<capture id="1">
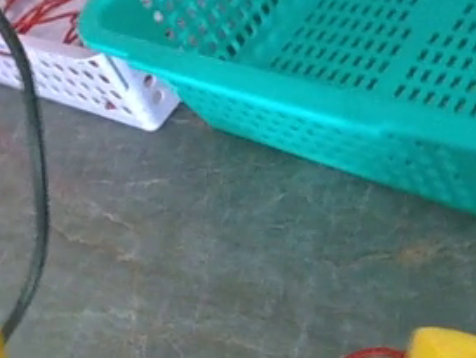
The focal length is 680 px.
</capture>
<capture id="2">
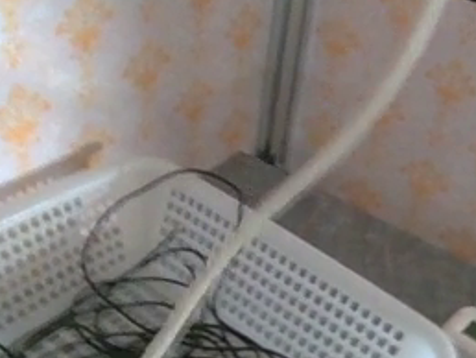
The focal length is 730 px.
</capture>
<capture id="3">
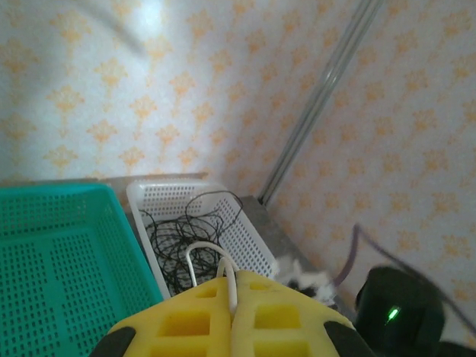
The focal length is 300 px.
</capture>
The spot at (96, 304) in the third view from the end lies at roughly thirty-eight centimetres from the camera.
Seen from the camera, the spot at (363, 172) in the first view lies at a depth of thirty-six centimetres.
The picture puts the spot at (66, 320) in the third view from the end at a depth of thirty-eight centimetres.
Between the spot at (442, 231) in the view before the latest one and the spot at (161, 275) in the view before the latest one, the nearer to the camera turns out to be the spot at (161, 275) in the view before the latest one.
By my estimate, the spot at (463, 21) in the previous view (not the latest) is seventy-one centimetres from the camera.
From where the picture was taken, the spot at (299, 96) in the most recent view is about eighty-four centimetres away.
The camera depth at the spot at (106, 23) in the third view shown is forty-eight centimetres.
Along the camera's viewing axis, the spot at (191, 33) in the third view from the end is forty-two centimetres out.
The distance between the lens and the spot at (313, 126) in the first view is thirty-two centimetres.
